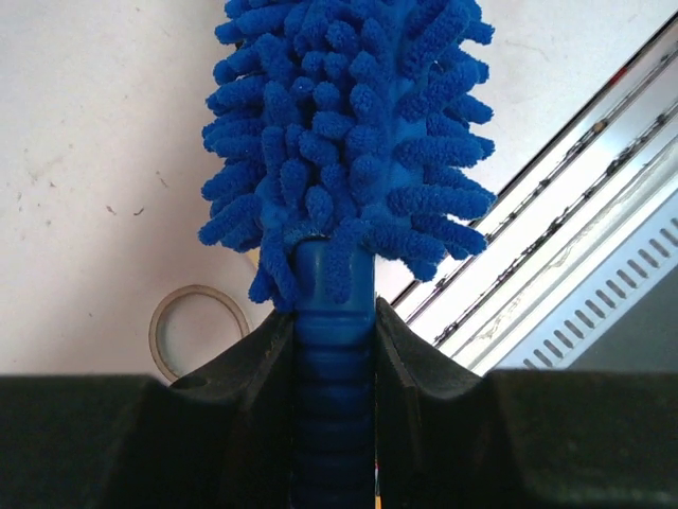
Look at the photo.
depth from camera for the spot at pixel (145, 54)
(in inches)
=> 14.4 in or so.
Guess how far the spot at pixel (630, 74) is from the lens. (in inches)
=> Close to 12.5 in.
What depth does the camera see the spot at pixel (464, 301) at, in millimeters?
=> Around 335 mm.
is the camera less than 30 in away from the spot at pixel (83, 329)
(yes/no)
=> yes
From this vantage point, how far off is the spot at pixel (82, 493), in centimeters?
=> Its depth is about 2.9 cm.
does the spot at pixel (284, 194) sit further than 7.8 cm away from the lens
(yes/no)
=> yes
